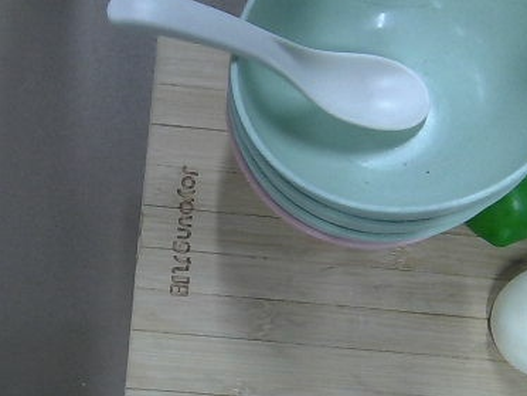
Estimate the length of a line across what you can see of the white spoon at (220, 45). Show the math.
Actual size ≈ 15.0 cm
Endpoints: (107, 12), (427, 108)
Size in pixels = √((427 - 107)² + (108 - 12)²) = 334 px
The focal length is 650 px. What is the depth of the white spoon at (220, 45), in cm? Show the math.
Depth = focal length × actual size / size in pixels = 650 × 15.0 / 334 = 29.2 cm
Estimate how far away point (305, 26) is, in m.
0.300
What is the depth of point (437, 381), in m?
0.358
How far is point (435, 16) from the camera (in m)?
0.298
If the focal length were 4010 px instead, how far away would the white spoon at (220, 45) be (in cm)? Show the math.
Depth = focal length × actual size / size in pixels = 4010 × 15.0 / 334 = 180.1 cm
